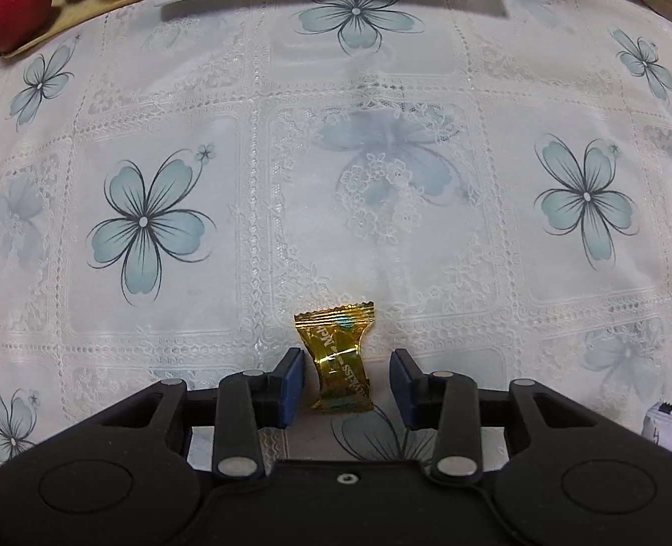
Tell me by how much the spot at pixel (53,340) is farther from the camera than the gold candy seen at (340,362).
About 2.3 centimeters
Tell me the distance from the viewpoint to the spot at pixel (144,6).
About 19.9 centimeters
What's the as-the-crow-flies distance from the spot at pixel (53,340) to the gold candy seen at (340,362)?
About 16.9 centimeters
For this image, determine the depth of the spot at pixel (325,19).
About 19.5 centimeters
Quick one: depth of the spot at pixel (343,268)?
About 17.4 centimeters
Does the gap between the lens and the spot at pixel (457,215) exceed 10 centimeters?
Yep
Now find how far the spot at pixel (584,143) is from the spot at pixel (325,19).
About 18.0 centimeters
What distance separates the spot at pixel (343,268) from the spot at pixel (144,6)?
About 24.9 centimeters
